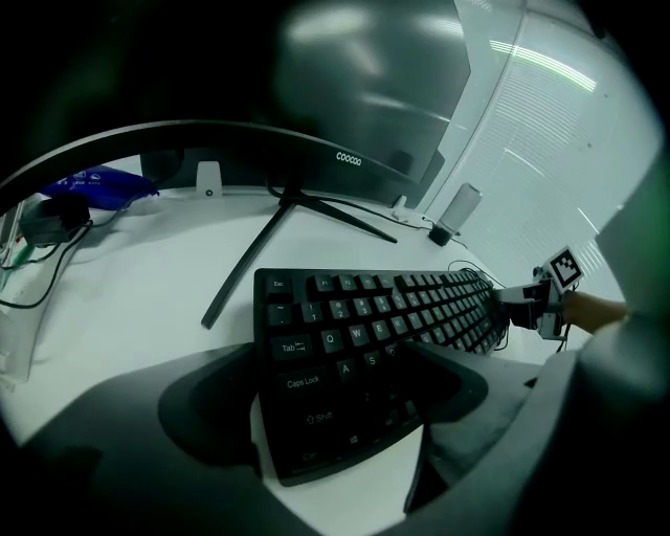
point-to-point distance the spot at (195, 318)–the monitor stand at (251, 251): 0.080 m.
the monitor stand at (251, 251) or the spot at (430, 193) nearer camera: The monitor stand at (251, 251).
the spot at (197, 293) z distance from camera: 0.106 m.
